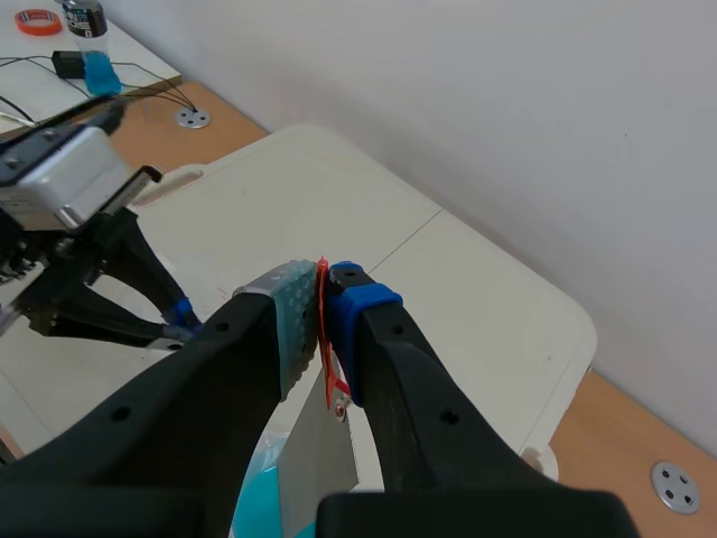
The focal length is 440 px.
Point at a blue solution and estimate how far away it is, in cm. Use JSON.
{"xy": [101, 77], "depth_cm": 93.3}
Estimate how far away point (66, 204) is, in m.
0.176
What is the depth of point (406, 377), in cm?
7.4
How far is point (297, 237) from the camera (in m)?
0.561
